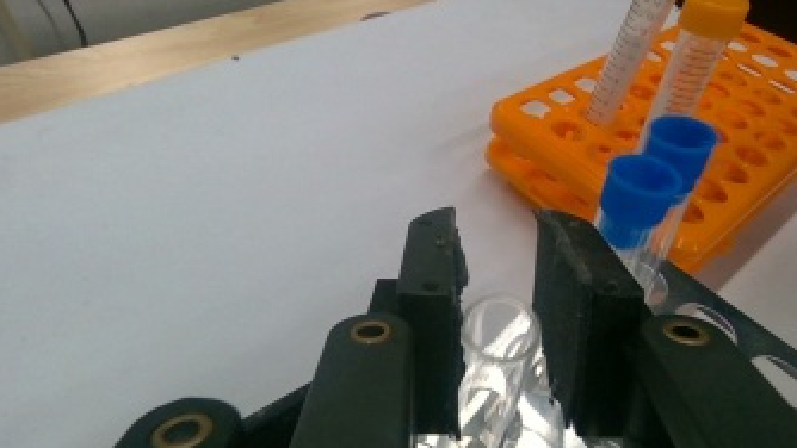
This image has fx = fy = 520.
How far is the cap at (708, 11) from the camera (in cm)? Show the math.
Real size ~ 2.0 cm
Edge pixels: (683, 4), (743, 21)
Size in pixels = sqrt((743 - 683)**2 + (21 - 4)**2) = 62 px
Distance = focal length * real size / size in pixels = 520 * 2.0 / 62 = 16.8 cm
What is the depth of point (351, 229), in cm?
26.0
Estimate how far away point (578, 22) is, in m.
0.452
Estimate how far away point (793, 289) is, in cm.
26.6
